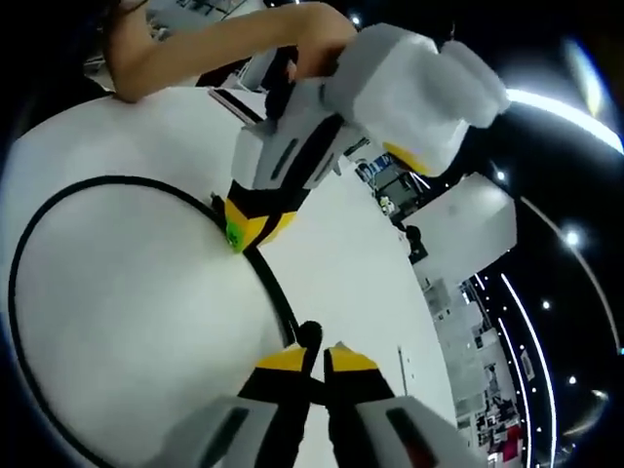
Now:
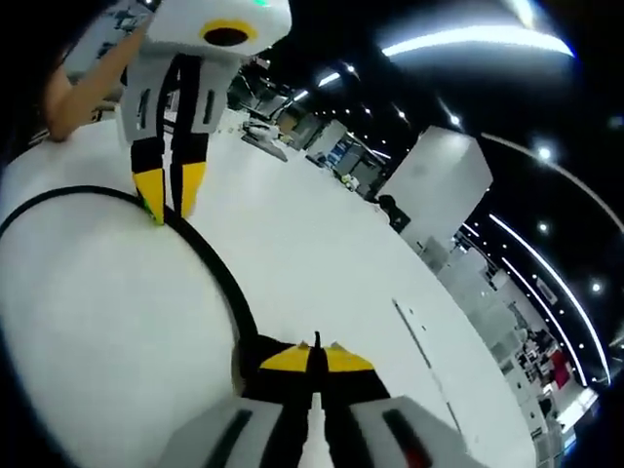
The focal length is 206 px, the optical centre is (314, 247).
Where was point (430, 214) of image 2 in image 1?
[448, 255]
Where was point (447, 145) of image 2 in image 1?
[485, 196]
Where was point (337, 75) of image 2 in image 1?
hidden
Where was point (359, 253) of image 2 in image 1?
[384, 297]
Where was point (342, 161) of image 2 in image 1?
[381, 173]
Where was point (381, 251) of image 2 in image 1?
[399, 294]
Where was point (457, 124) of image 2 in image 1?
[502, 180]
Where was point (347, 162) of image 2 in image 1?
[386, 176]
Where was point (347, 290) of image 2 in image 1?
[372, 337]
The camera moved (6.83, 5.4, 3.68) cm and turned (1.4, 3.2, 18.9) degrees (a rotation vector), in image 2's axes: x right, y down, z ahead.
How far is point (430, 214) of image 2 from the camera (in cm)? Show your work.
Match in image 1: (448, 255)
Lens distortion: too large to triangulate
Depth ≈ 255.0 cm
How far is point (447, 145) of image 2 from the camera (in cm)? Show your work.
Match in image 1: (485, 196)
Lens distortion: too large to triangulate
Depth ≈ 240.9 cm
